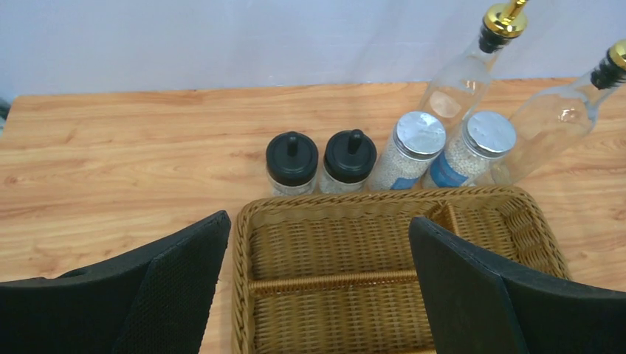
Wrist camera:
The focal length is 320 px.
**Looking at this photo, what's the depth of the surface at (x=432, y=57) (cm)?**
52.9 cm

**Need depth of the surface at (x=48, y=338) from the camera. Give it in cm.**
5.4 cm

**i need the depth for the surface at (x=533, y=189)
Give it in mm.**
502 mm

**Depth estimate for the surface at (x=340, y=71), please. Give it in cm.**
53.4 cm

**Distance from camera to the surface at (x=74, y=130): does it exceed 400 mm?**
yes

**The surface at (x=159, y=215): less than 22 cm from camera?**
no

